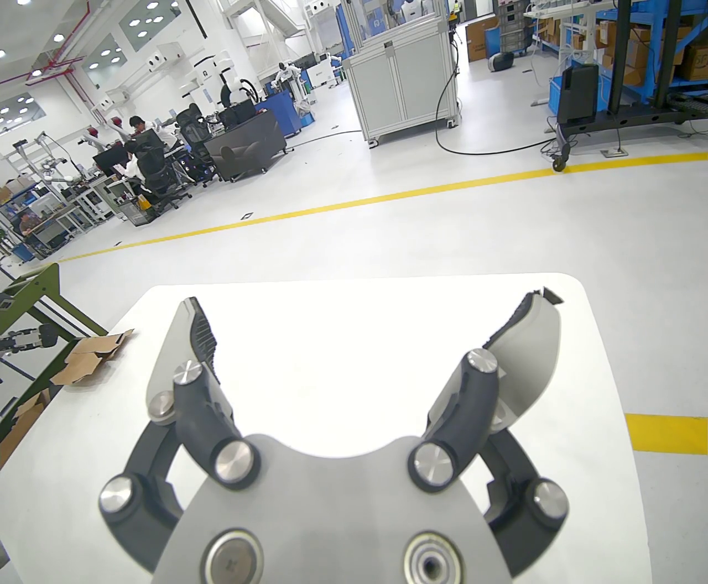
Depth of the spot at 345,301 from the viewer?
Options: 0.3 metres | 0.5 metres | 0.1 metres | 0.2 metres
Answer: 0.5 metres
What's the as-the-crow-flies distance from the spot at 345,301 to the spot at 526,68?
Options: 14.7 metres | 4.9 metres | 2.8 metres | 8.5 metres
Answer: 4.9 metres
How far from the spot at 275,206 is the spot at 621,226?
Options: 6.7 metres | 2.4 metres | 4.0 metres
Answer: 2.4 metres
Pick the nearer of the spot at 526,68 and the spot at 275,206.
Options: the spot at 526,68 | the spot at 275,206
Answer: the spot at 275,206
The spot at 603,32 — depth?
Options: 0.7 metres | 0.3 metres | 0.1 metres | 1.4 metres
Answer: 1.4 metres
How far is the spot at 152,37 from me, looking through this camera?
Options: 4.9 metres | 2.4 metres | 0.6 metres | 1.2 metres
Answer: 4.9 metres
